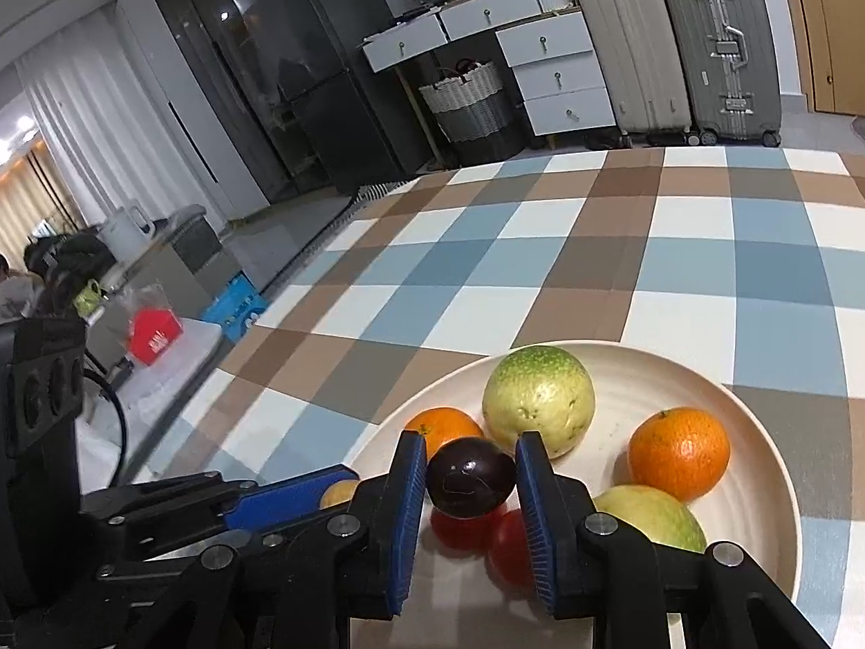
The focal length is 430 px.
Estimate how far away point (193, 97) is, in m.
2.125
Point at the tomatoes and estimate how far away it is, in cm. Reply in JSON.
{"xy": [512, 545], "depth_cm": 13.9}
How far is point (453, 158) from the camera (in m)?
1.917
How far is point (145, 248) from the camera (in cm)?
109.9
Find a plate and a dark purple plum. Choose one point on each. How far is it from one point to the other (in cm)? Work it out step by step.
Plate: at (754, 445), depth ≈ 13.4 cm
Dark purple plum: at (471, 477), depth ≈ 12.1 cm
Offset in the image plane ≈ 10.9 cm
Depth offset = 13.4 - 12.1 = 1.3 cm
Distance = √(offset in the image plane² + depth offset²) = √(10.9² + 1.3²) = 11.0 cm
